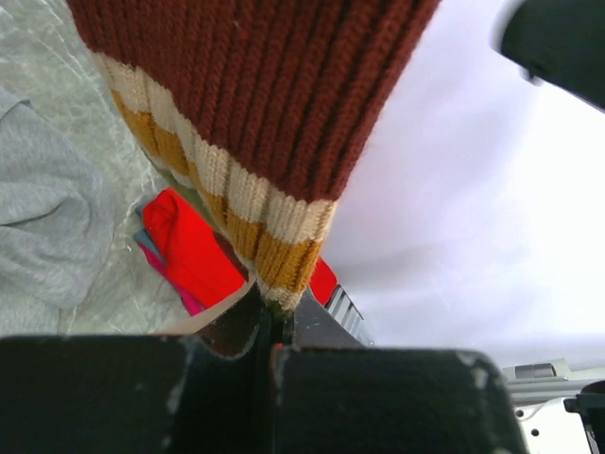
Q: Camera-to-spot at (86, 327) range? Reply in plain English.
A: The distance from the camera to the spot at (86, 327) is 35.6 centimetres.
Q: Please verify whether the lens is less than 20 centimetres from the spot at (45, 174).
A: no
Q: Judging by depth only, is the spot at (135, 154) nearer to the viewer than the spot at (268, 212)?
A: no
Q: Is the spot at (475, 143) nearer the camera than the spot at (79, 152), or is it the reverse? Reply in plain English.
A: Looking at the spot at (475, 143) and the spot at (79, 152), what sits nearer the lens is the spot at (79, 152).
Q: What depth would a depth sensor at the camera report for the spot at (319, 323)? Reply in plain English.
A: The spot at (319, 323) is at a depth of 8.8 centimetres.
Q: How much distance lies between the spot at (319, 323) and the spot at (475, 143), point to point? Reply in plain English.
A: Measured point to point, the spot at (319, 323) and the spot at (475, 143) are 48.8 centimetres apart.
